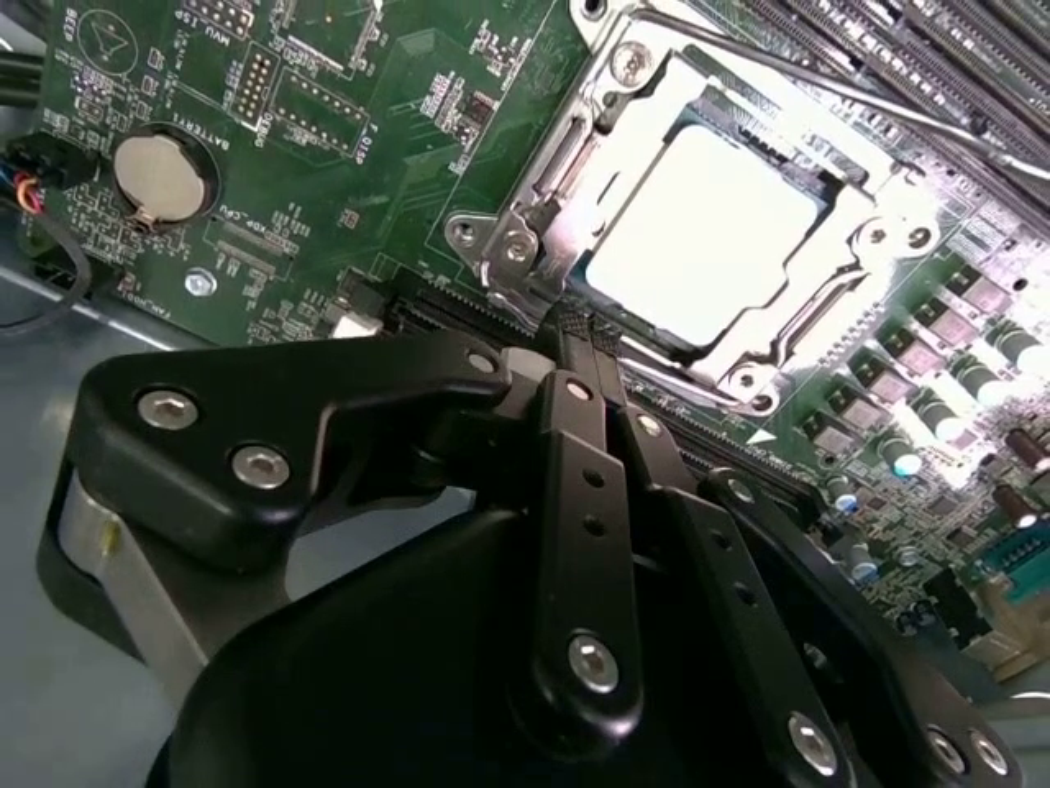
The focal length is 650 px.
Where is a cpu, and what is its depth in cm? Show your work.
Pixel: (722, 230)
Edges: (652, 322), (760, 159)
Span in the image = √((760 − 652)² + (322 − 159)²) = 196 px
Physical span ≈ 4.3 cm
Depth = focal length × physical span ÷ span in the image = 650 × 4.3 ÷ 196 = 14.3 cm
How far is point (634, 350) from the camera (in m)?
0.169
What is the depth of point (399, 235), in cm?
15.8
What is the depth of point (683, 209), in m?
0.145
